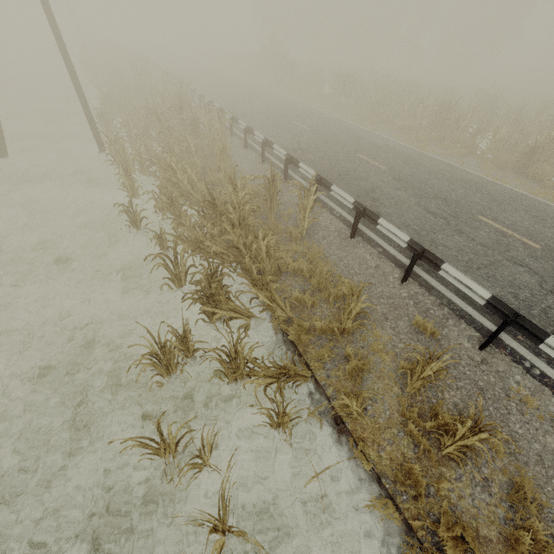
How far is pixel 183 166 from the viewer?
28.4 feet

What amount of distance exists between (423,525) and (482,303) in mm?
3770

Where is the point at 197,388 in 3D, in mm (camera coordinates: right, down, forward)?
(-1519, 2133, 5312)

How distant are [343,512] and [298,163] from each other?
9.32 m

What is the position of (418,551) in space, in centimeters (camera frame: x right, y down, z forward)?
(172, 335, 338)

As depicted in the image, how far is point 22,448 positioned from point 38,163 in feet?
43.3

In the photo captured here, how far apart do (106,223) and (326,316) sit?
8134mm

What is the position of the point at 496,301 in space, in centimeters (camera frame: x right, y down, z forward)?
(397, 45, 502)

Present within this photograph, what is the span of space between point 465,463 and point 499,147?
16617 mm

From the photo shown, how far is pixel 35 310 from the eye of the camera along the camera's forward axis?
6539mm

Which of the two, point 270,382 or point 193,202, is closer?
point 270,382

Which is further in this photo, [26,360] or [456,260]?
[456,260]

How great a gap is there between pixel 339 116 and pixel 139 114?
12.4m

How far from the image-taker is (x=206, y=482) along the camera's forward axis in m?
4.23

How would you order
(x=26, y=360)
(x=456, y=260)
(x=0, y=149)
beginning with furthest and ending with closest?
(x=0, y=149)
(x=456, y=260)
(x=26, y=360)

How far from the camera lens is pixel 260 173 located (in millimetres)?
11039

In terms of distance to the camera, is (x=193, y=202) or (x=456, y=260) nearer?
(x=456, y=260)

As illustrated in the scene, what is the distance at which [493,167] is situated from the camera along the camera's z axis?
1240cm

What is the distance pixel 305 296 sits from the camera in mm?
5641

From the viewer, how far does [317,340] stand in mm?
5328

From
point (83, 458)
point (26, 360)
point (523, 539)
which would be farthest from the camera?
point (26, 360)
